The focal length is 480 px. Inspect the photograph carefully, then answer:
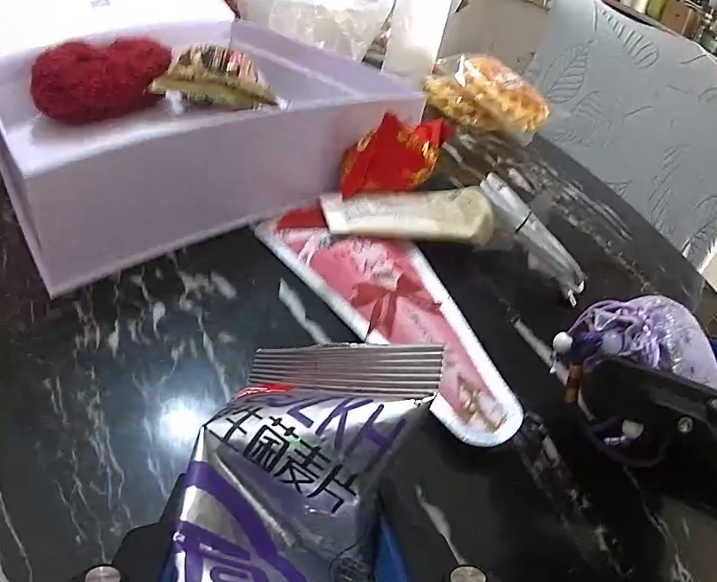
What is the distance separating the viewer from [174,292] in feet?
0.608

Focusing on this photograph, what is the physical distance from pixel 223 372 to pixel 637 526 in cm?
17.5

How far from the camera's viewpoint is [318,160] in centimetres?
23.7

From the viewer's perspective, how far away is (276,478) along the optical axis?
0.090m

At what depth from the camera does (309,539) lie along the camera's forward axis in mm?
88

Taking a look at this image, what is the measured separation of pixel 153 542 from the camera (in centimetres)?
7.6

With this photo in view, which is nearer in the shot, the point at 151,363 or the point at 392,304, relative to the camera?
the point at 151,363

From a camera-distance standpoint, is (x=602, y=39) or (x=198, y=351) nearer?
(x=198, y=351)

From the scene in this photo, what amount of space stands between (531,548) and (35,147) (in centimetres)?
35.1

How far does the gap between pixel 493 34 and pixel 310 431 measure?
2.552 metres

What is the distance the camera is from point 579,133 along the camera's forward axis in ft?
2.096

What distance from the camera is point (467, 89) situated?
37.9cm

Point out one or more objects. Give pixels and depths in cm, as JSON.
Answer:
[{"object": "black marble bench", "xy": [35, 383], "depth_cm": 13.8}]

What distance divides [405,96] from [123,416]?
0.716 ft

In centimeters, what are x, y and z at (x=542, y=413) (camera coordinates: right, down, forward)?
(7.8, 4.7, 18.1)

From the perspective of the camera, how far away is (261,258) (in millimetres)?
211

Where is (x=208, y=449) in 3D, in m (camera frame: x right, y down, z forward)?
(-0.031, 0.033, 0.091)

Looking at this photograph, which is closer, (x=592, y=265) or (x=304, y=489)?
(x=304, y=489)
